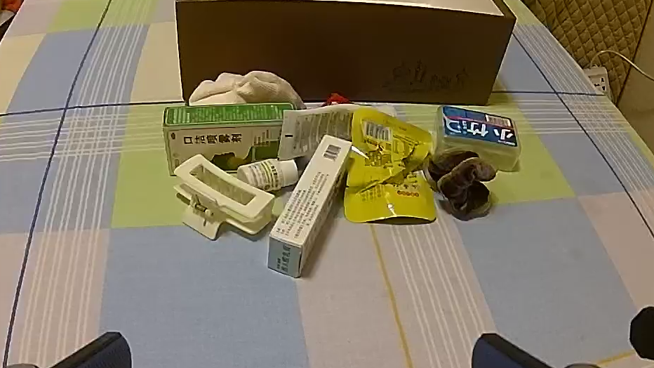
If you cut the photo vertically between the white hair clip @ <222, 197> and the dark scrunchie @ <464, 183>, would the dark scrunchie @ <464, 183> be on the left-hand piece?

No

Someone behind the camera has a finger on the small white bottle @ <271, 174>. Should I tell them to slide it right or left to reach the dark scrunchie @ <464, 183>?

Right

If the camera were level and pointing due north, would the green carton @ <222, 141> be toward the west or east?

West

